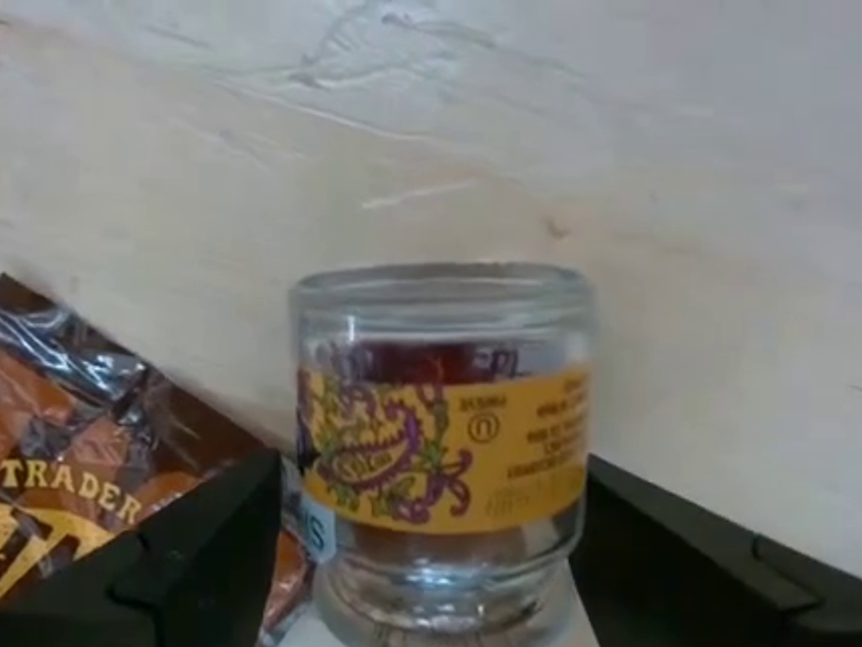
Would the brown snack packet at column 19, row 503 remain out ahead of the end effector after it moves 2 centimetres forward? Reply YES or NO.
NO

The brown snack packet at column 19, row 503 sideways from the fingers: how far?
7.5 centimetres to the left

